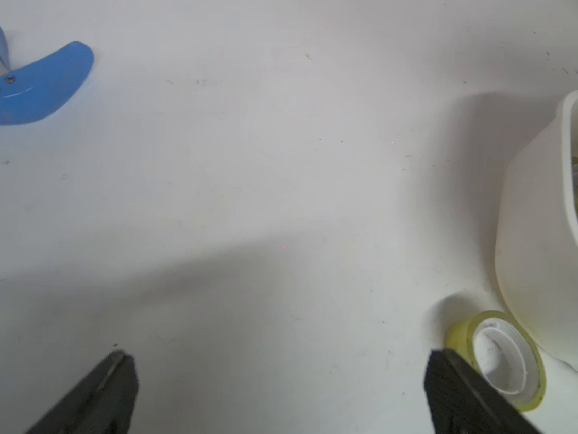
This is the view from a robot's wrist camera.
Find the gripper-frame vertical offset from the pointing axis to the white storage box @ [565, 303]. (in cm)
Down by 4.1 cm.
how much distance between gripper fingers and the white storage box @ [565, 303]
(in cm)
About 15.3 cm.
